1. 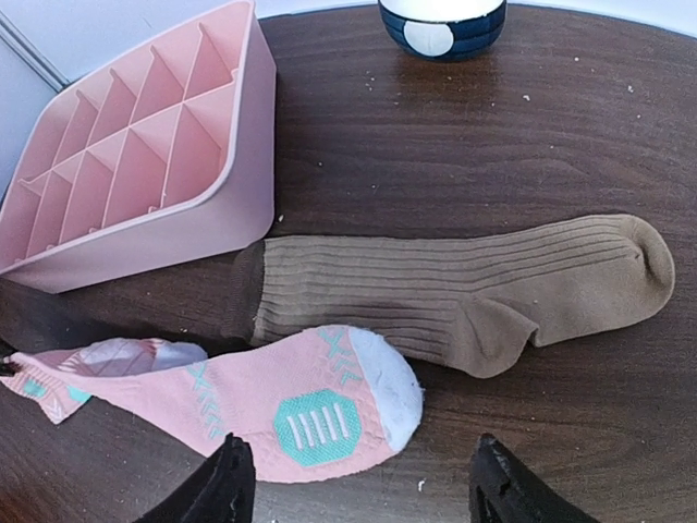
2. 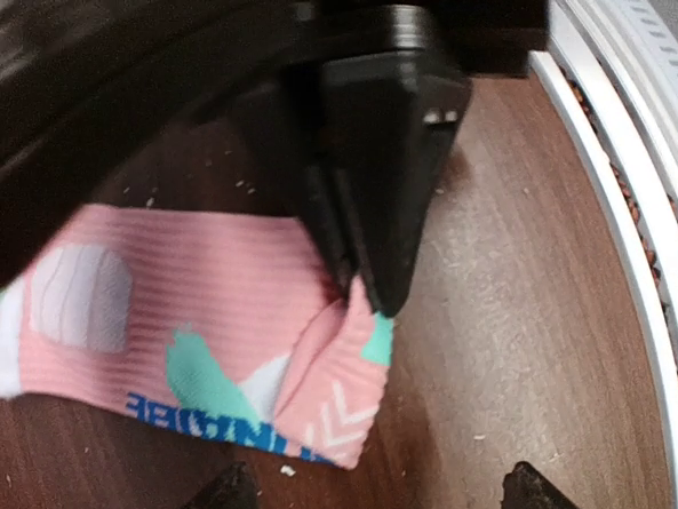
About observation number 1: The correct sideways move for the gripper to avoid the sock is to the left.
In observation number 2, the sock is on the left.
